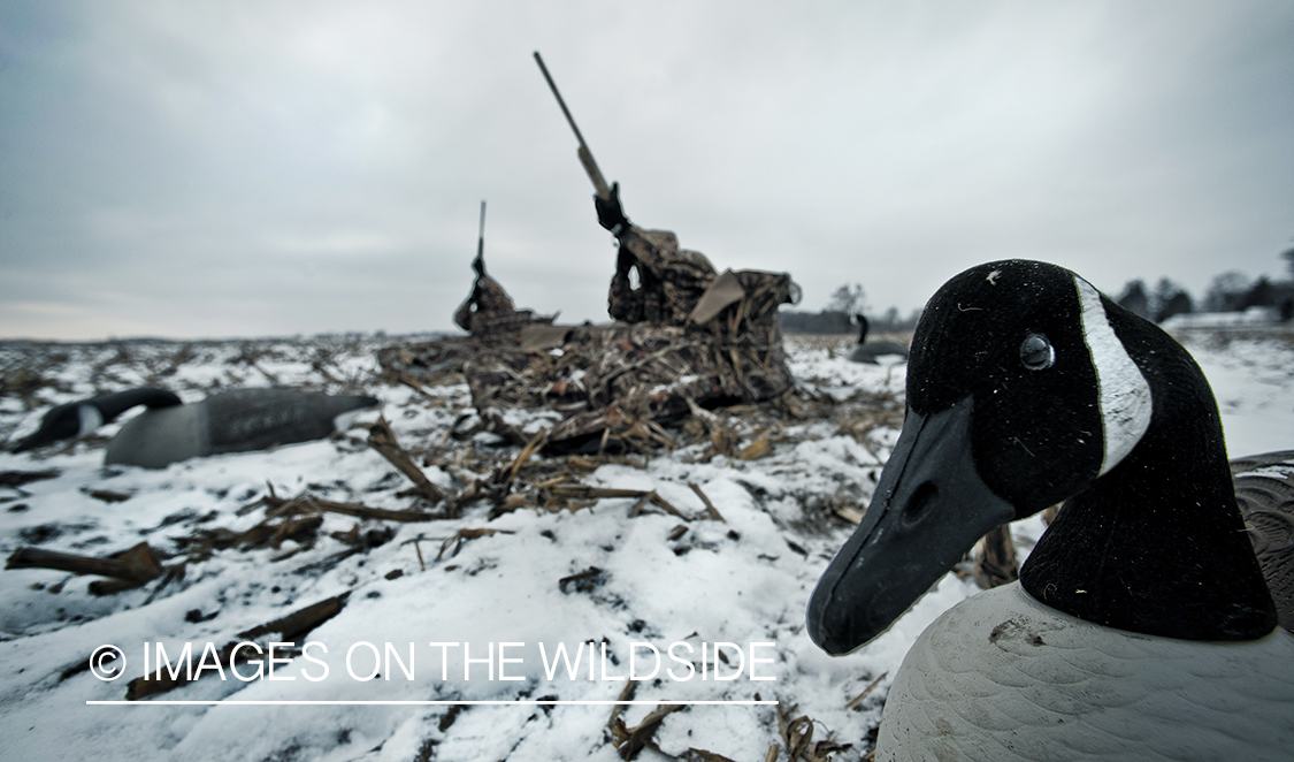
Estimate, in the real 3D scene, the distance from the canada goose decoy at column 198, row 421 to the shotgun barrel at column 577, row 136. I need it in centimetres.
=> 126 cm
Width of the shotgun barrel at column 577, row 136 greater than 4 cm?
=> no
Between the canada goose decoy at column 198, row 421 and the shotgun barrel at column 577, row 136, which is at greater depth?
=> the shotgun barrel
